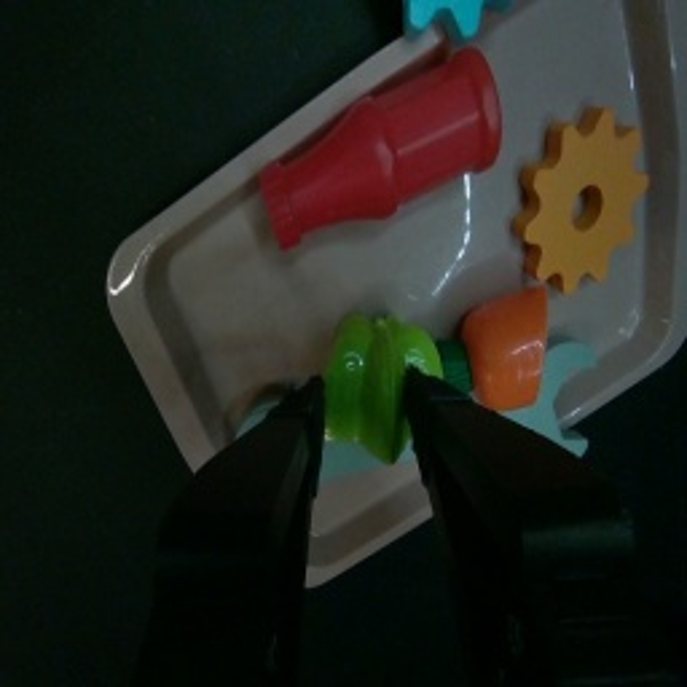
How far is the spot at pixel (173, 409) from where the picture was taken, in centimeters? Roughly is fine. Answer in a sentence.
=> The spot at pixel (173, 409) appears at a camera distance of 17 cm.
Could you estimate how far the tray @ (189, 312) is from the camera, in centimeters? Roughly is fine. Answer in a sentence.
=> From where the picture was taken, the tray @ (189, 312) is about 16 cm away.
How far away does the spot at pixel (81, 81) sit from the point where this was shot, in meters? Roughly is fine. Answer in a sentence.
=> The camera sees the spot at pixel (81, 81) at a depth of 0.13 m.
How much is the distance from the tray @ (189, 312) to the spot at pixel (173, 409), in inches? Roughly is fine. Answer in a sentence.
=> Going straight from the tray @ (189, 312) to the spot at pixel (173, 409) covers 1 in.
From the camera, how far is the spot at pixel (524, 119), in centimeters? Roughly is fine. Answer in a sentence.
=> The distance from the camera to the spot at pixel (524, 119) is 16 cm.
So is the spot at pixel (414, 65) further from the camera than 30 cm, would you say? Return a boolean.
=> False
